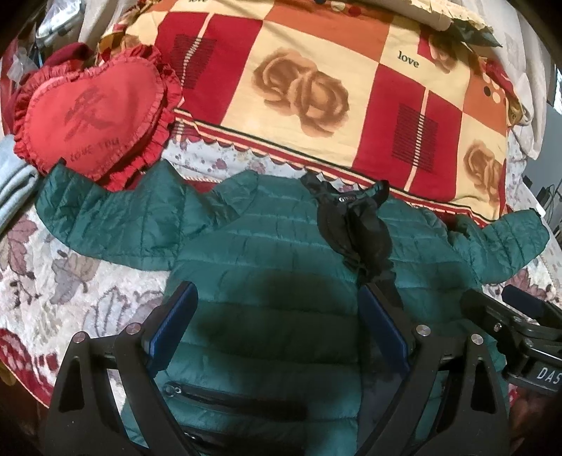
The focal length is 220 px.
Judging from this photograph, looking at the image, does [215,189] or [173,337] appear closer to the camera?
[173,337]

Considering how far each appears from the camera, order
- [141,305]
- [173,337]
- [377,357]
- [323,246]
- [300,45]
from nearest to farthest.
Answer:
[173,337] → [377,357] → [141,305] → [323,246] → [300,45]

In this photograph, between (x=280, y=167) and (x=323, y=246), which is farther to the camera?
(x=280, y=167)

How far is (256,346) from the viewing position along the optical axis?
0.545ft

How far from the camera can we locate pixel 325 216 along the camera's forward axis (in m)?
0.317

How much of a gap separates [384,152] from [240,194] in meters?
0.302

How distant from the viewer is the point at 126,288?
220 mm

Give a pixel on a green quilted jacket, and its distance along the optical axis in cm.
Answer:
[281, 253], 25.1 cm

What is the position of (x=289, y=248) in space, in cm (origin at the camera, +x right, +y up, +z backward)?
(1.3, -2.2, -25.8)

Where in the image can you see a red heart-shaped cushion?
(95, 116)

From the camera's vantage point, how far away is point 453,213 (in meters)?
0.407

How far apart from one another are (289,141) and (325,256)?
0.244m

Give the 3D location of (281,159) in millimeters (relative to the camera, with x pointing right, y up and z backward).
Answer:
(6, 136, -399)

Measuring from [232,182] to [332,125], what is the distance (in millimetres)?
223

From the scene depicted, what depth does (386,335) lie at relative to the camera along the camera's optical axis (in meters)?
0.076

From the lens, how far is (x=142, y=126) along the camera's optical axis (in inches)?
13.48

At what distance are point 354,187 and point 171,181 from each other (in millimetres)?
339

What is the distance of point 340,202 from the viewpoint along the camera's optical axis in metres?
0.352

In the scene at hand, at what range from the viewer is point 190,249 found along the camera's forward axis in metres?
0.236
